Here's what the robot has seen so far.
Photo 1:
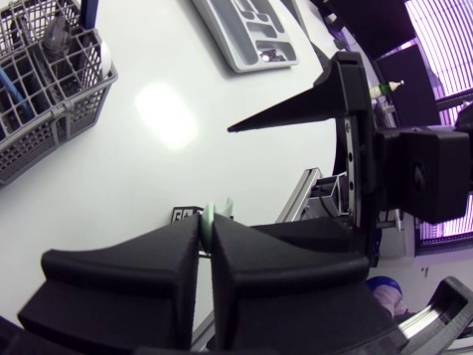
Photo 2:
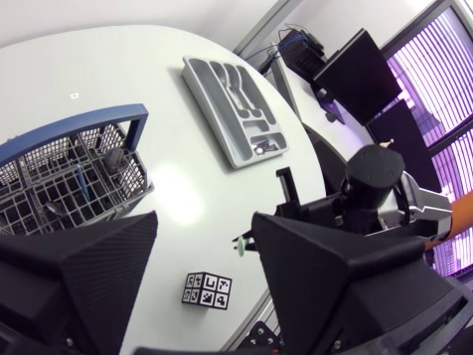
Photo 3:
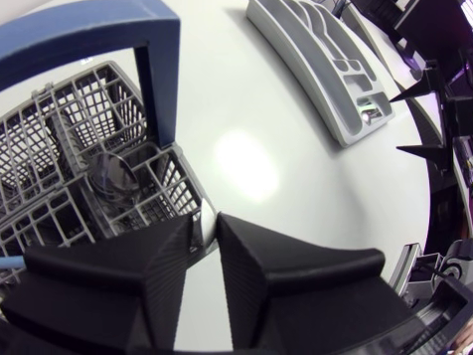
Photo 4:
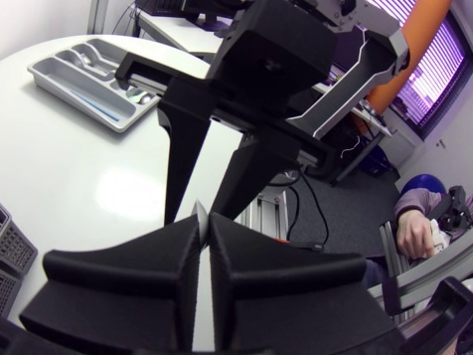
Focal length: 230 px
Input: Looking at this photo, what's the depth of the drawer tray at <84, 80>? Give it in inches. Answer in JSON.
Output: {"result_in": 16.5}
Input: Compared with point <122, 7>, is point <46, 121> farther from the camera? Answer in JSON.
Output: {"result": false}
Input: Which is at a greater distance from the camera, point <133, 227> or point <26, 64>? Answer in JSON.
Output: {"result": "point <26, 64>"}
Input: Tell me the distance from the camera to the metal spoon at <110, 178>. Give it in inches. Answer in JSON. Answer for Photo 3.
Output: {"result_in": 3.9}
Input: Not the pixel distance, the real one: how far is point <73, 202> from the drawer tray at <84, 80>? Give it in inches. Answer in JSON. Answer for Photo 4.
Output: {"result_in": 12.7}
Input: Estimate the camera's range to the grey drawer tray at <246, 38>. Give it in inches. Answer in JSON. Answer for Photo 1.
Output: {"result_in": 16.7}
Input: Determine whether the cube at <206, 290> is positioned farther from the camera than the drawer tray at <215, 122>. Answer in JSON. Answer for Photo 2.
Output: {"result": false}
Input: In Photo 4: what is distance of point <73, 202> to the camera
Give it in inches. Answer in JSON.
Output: {"result_in": 11.8}
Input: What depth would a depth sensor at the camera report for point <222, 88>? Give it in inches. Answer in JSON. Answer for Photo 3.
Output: {"result_in": 12.0}
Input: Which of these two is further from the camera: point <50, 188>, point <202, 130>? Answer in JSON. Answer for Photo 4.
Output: {"result": "point <50, 188>"}
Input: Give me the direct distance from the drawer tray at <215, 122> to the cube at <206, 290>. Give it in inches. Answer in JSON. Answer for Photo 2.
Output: {"result_in": 15.3}
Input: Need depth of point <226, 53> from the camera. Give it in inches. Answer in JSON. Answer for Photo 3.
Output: {"result_in": 13.0}
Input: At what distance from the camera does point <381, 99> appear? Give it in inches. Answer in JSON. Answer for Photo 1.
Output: {"result_in": 59.5}
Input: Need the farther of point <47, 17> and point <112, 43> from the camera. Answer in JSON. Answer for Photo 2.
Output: {"result": "point <112, 43>"}
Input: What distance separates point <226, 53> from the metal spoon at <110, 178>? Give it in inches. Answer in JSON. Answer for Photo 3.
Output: {"result_in": 12.3}
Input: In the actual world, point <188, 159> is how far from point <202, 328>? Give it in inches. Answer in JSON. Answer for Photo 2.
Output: {"result_in": 14.4}
